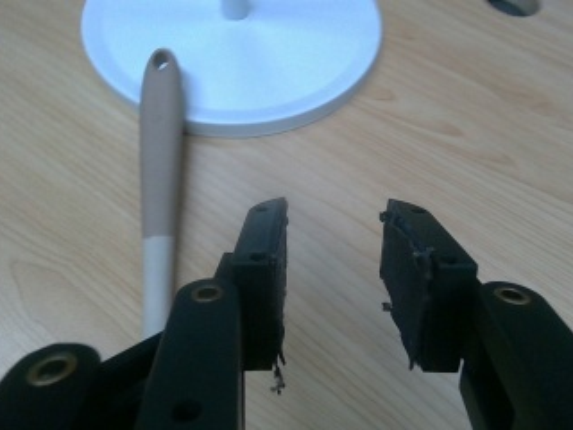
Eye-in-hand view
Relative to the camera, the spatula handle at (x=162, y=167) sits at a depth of 0.20 m.
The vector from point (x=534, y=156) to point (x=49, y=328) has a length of 0.29 m.
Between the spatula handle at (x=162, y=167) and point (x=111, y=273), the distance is 0.06 m.
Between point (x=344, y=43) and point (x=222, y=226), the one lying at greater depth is point (x=344, y=43).
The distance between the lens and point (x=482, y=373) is 0.07 m.
